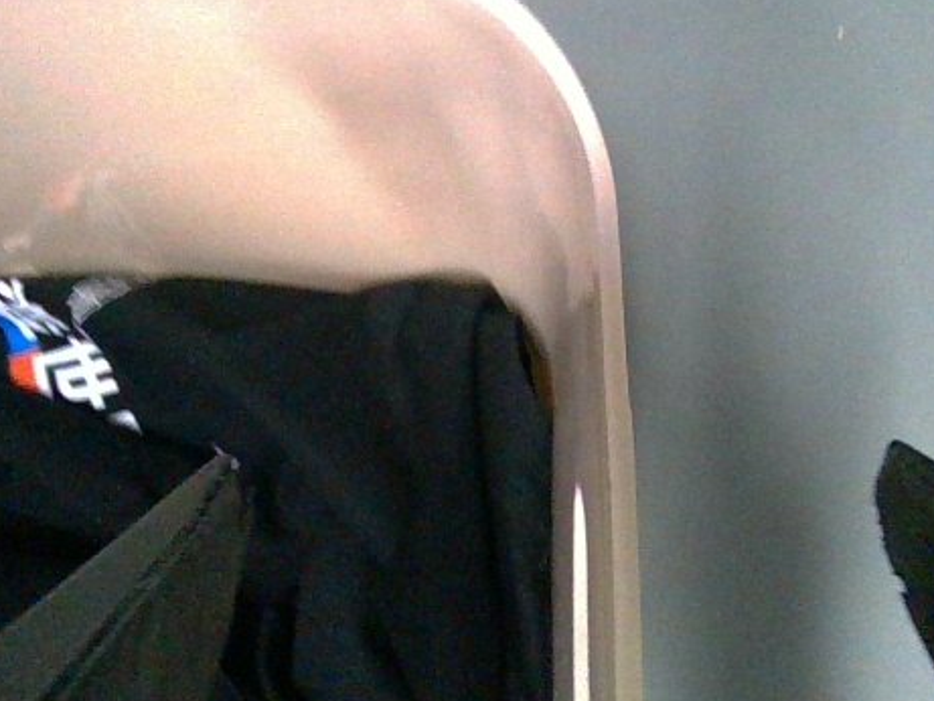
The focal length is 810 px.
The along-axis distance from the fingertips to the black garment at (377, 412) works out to 12.6 centimeters.
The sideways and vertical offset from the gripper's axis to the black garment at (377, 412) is 3.9 centimeters left and 9.2 centimeters down.
